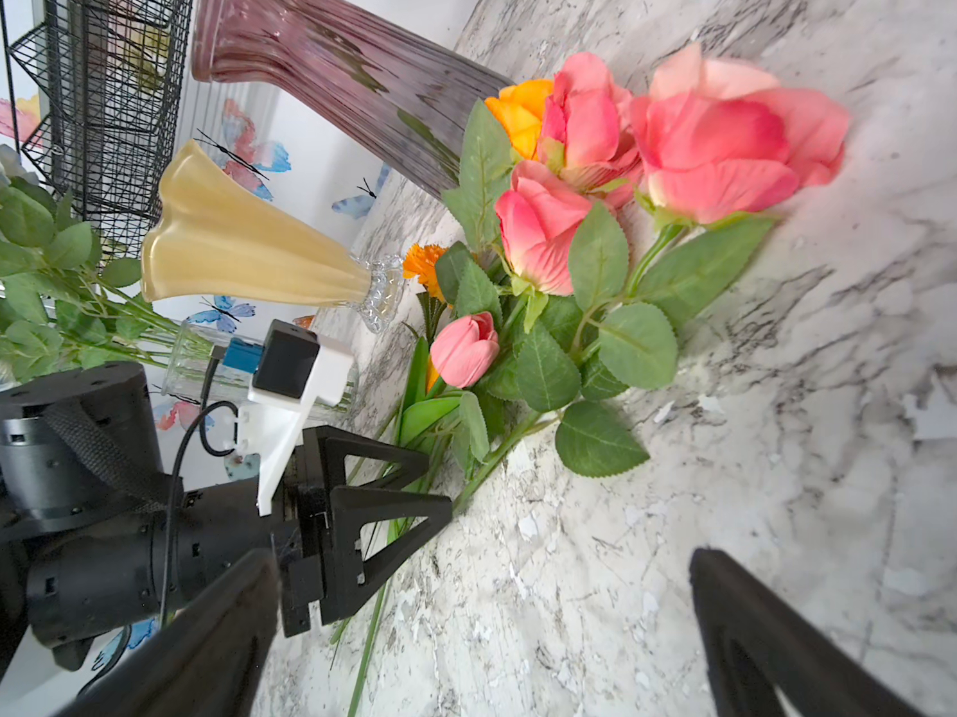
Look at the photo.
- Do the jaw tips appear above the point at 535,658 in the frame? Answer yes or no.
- Yes.
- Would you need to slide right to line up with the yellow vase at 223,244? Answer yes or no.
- No.
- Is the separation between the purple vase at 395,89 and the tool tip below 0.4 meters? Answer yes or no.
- Yes.
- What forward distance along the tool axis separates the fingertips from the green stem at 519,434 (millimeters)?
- That'd be 147 millimeters.
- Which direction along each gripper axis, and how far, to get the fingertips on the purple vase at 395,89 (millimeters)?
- The gripper should go 56 millimeters to the left, 96 millimeters up and 265 millimeters forward.
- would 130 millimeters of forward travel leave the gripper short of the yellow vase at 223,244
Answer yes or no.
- Yes.
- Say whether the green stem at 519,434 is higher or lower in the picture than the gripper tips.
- The green stem at 519,434 is higher in the picture.
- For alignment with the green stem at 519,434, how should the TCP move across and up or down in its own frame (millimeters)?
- Aligning the claw with the green stem at 519,434 in the end effector's frame takes 26 millimeters to the right and 80 millimeters down.
